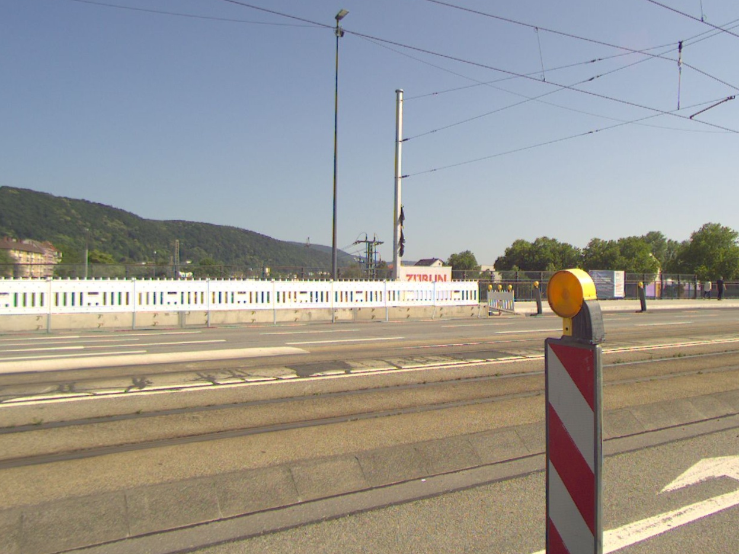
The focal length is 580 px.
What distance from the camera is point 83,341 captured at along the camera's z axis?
41.9 feet

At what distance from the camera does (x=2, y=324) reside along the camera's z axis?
52.7 ft

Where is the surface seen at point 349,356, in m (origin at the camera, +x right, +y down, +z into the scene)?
(-0.30, 1.16, 8.88)

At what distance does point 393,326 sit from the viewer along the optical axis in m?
16.4

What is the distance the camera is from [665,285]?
139 feet

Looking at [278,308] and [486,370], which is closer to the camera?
[486,370]

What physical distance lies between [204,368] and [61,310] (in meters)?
11.0

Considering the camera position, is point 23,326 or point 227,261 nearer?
point 23,326

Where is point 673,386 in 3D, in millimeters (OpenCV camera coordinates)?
(3492, 1200, 6566)

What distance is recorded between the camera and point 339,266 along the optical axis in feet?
98.9

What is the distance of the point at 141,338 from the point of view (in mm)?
13539

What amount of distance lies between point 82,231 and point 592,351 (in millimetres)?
17163

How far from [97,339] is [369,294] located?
33.9ft

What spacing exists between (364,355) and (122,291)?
1134 cm

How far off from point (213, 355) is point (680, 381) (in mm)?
6507

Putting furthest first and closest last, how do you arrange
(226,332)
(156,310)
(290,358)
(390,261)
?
(390,261)
(156,310)
(226,332)
(290,358)

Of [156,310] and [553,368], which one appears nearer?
[553,368]

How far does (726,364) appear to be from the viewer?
818 cm

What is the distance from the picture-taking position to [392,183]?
2623 centimetres

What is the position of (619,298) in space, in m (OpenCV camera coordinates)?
(15.03, 1.26, 34.41)

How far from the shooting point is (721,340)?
10854mm

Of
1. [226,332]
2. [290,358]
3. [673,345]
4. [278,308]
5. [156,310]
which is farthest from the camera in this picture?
[278,308]

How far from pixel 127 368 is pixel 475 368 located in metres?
4.62
